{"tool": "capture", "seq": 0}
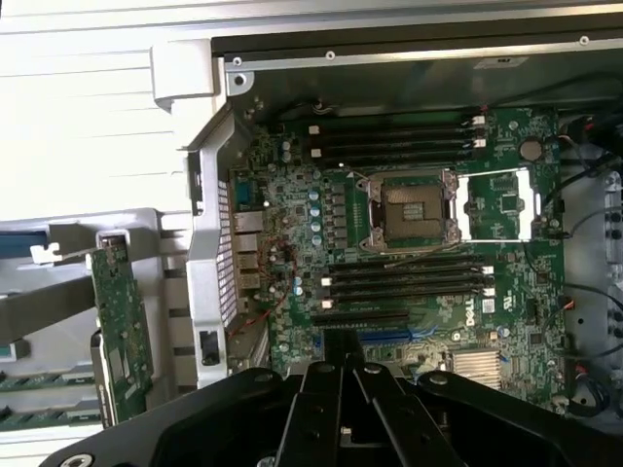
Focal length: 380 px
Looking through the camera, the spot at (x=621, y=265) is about 36.6cm away.
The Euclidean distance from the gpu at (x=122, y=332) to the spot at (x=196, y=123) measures 20.5cm.
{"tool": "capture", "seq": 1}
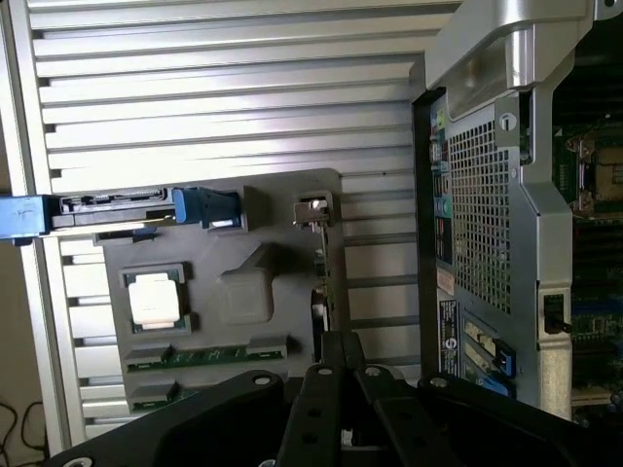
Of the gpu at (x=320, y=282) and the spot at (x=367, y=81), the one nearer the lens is the gpu at (x=320, y=282).
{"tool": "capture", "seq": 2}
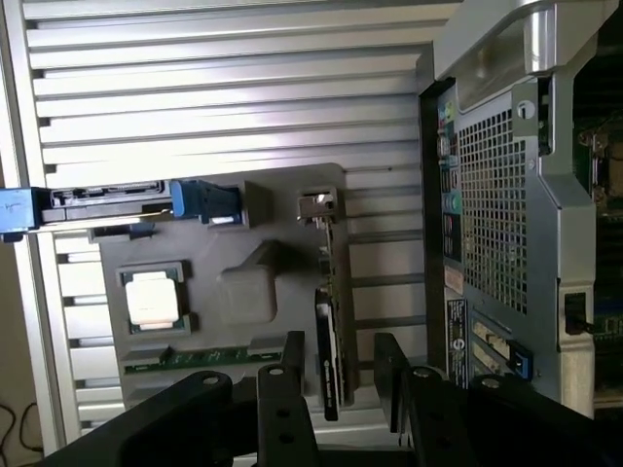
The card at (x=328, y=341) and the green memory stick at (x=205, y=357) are 12.4cm apart.
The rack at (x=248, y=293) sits 19.6cm from the camera.
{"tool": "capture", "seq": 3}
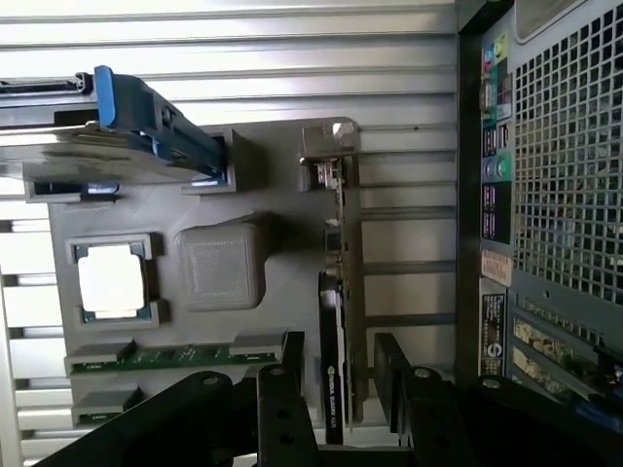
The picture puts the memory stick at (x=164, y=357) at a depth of 26.0cm.
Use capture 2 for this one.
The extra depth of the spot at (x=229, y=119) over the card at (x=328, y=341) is 6.6cm.
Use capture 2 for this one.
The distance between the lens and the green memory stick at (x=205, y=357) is 32.9cm.
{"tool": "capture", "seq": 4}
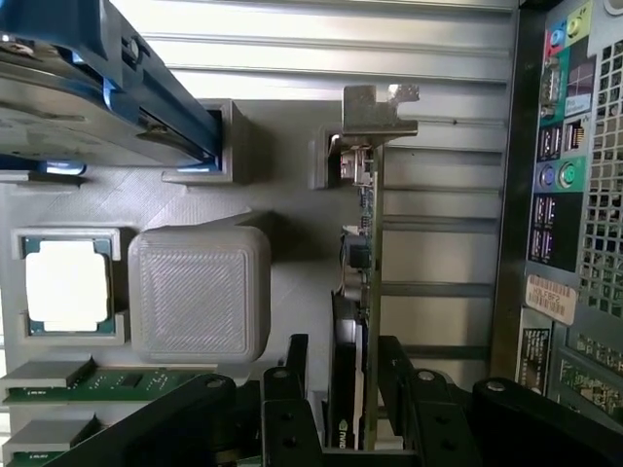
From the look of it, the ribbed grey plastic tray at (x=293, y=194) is 21.6cm from the camera.
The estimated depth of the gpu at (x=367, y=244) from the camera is 14.6cm.
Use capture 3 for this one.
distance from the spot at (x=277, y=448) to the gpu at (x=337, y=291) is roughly 12.5cm
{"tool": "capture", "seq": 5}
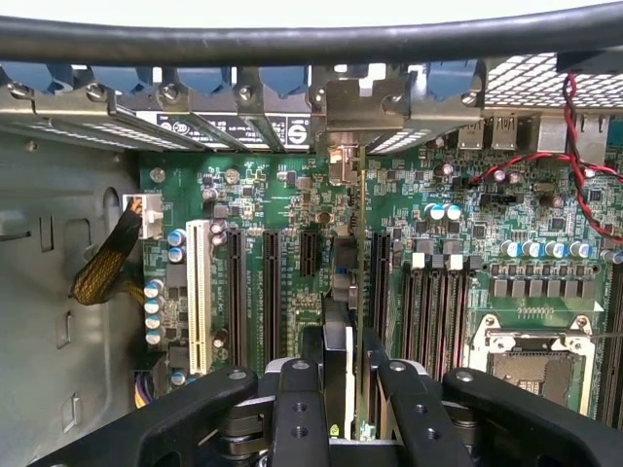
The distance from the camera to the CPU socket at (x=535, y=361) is 22.7cm.
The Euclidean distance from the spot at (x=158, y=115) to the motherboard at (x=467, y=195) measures 16.8cm.
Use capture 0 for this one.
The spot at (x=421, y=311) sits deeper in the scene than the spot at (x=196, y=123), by 15.4cm.
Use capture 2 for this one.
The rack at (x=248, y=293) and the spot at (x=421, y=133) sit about 20.5cm from each other.
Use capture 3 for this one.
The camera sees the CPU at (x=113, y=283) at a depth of 25.5cm.
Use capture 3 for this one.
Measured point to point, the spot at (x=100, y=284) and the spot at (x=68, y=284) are 3.5cm apart.
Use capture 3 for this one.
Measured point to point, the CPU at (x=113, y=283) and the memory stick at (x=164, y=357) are 6.1cm apart.
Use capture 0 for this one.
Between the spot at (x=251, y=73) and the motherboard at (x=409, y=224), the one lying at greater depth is the motherboard at (x=409, y=224).
